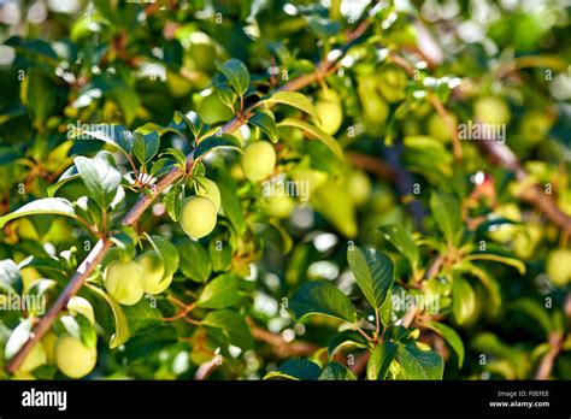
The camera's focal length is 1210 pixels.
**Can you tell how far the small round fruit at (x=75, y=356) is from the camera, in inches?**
Approx. 32.6 in

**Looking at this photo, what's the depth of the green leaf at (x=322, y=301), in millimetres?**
Approx. 823 mm

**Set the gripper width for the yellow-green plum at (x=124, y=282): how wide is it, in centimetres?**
Approx. 2.6 cm

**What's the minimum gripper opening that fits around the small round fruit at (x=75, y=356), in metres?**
Approx. 0.031 m

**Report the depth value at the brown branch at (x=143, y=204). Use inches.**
Approx. 29.6 in

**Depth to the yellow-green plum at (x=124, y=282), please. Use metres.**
Approx. 0.761 m

